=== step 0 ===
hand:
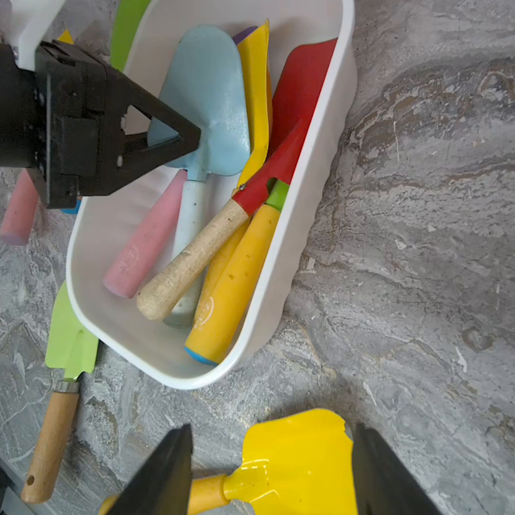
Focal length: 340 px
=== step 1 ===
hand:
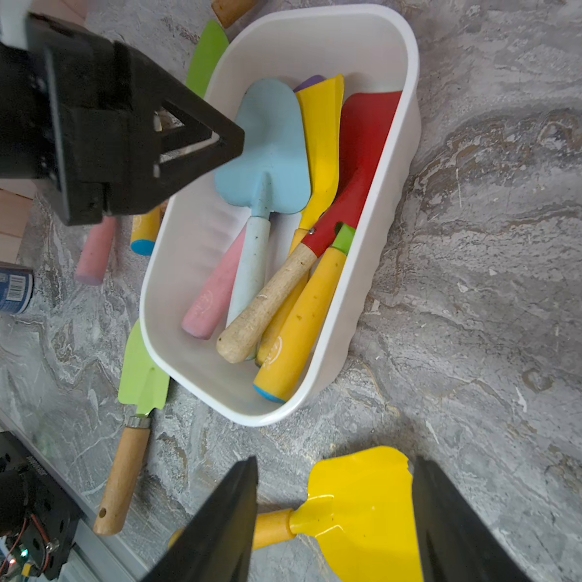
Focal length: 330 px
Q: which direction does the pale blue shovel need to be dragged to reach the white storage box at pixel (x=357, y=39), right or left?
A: right
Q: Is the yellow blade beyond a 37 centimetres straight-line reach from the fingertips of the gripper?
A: no
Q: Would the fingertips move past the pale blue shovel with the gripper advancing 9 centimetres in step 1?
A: no
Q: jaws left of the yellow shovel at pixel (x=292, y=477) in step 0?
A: yes
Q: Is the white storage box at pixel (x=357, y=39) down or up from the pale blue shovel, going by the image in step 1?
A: up
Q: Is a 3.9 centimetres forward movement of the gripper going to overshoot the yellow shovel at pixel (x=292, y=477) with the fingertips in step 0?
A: no
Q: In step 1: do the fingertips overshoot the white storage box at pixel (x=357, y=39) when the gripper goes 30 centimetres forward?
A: yes
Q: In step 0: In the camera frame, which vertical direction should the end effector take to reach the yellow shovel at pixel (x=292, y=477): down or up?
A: down
